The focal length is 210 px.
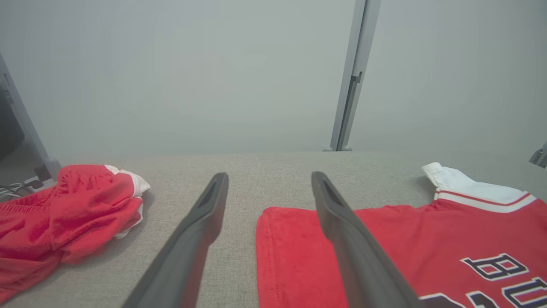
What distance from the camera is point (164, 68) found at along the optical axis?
58.4 centimetres

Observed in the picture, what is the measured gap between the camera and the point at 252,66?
24.31 inches

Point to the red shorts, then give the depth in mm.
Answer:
(64,205), 187 mm

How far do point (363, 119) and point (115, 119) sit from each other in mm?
805

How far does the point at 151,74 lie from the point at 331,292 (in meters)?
0.65

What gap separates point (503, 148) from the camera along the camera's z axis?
2.795 feet

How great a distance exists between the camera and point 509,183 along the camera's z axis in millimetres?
364

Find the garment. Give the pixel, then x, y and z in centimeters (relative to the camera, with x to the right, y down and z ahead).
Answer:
[427,230], at (18.2, 9.6, 24.4)

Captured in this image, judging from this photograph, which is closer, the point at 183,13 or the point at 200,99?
the point at 183,13

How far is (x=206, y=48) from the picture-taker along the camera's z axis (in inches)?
22.79

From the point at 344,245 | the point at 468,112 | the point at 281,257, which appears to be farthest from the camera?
the point at 468,112

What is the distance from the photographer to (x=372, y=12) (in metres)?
0.60

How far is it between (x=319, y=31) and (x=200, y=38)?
1.095ft

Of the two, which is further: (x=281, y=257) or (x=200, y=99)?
(x=200, y=99)

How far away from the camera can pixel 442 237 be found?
0.776 ft

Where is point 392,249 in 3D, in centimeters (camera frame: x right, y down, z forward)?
(12.7, 10.6, 22.2)

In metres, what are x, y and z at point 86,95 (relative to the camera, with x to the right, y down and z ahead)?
(-0.530, -0.154, 0.583)

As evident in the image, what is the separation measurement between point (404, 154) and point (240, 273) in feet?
1.40

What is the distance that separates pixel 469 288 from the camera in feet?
0.61
